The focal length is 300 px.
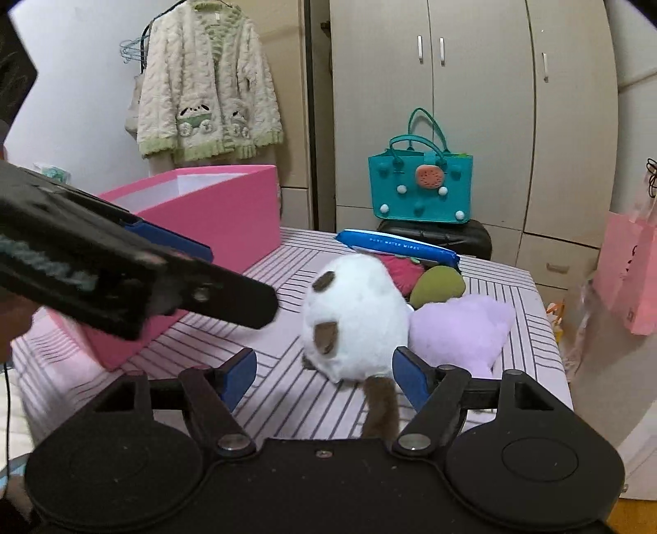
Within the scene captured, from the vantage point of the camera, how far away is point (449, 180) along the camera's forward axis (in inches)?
30.72

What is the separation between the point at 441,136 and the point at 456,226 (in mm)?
311

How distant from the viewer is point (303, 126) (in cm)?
114.6

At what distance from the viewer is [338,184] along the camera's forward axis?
43.21 inches

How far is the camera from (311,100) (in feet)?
2.541

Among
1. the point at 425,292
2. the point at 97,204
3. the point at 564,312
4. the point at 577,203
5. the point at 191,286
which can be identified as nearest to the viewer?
the point at 191,286

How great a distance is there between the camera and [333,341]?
0.578 feet

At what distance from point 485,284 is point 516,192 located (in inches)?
30.51

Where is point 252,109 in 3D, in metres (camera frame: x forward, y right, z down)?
(1.016, -0.273, -0.678)

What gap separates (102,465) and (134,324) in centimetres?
3.3

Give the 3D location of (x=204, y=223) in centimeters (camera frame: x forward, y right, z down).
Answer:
(27.3, -11.4, -6.0)

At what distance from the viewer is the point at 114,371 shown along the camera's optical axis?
0.202 metres

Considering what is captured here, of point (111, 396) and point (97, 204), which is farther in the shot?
point (97, 204)

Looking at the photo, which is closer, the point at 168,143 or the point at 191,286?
the point at 191,286

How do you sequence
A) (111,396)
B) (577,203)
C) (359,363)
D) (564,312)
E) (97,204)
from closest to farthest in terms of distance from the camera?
(111,396), (97,204), (359,363), (577,203), (564,312)

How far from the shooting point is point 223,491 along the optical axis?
0.139 feet

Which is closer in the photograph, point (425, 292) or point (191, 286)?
point (191, 286)

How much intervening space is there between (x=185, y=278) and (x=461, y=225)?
0.917 metres

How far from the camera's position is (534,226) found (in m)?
0.872

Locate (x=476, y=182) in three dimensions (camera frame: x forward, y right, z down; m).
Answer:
(0.897, 0.515, -0.345)

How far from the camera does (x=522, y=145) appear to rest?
0.766 meters

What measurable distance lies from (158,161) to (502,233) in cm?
120.6

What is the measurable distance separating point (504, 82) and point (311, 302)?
1017 mm
